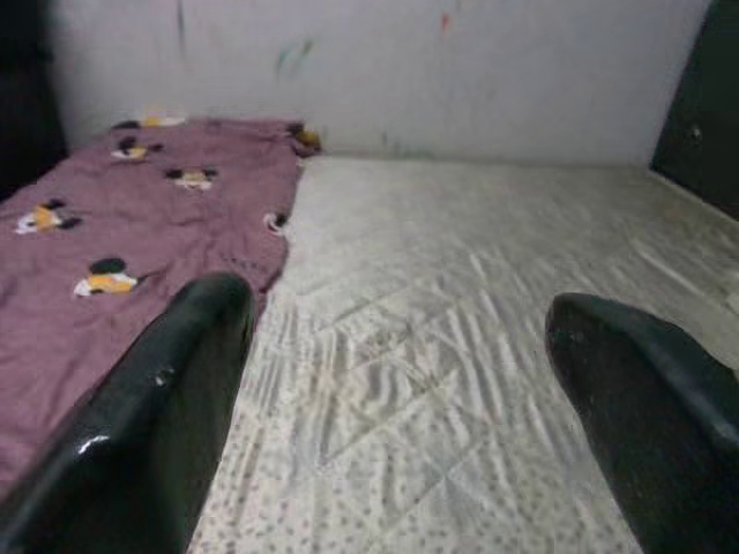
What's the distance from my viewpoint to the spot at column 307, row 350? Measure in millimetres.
around 678 millimetres
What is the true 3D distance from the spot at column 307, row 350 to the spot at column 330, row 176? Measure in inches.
around 29.3 inches
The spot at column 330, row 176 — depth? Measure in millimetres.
around 1314 millimetres
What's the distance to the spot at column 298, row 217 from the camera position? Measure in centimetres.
around 106.8 centimetres
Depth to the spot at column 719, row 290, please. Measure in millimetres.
around 883 millimetres
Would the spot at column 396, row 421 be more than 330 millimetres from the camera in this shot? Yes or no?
yes
